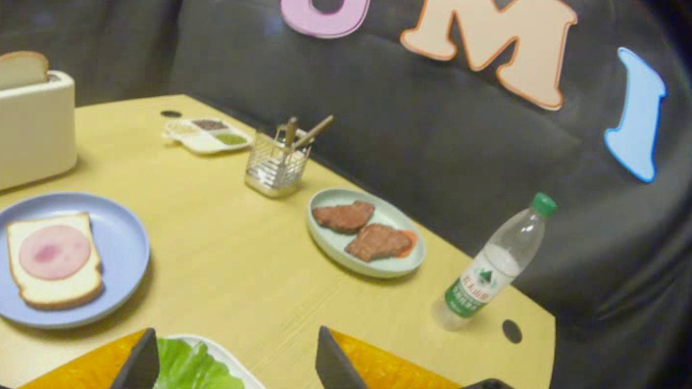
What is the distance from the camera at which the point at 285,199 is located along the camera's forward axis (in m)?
0.529

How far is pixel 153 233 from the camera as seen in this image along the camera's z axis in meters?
0.347

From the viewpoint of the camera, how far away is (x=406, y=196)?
0.725 meters

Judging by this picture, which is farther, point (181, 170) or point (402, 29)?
point (402, 29)

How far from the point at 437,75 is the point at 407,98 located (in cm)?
9.1

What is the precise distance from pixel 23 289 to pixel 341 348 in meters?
0.293

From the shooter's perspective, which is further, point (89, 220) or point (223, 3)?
point (223, 3)

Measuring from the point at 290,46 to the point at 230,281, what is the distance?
675mm

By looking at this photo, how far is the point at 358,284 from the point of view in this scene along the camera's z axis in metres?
0.412

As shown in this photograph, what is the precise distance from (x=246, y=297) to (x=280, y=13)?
78.1cm

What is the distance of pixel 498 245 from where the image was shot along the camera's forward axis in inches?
13.22

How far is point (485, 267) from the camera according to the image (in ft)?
1.130

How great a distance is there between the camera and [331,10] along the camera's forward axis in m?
0.658

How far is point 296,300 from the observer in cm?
35.2

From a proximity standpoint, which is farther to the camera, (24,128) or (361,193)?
(361,193)

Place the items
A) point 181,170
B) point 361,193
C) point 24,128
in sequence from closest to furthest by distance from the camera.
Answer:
point 24,128, point 181,170, point 361,193

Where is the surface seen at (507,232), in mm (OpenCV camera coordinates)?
(189, 44, 334)

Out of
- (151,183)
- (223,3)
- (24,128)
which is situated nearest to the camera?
(24,128)

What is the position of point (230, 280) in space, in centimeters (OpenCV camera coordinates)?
(-12.8, 11.4, 33.8)

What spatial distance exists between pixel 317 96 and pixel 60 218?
0.632 m

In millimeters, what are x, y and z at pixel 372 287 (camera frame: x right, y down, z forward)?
(41, 140, 417)

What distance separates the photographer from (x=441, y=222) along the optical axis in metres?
0.701

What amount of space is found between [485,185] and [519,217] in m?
0.316
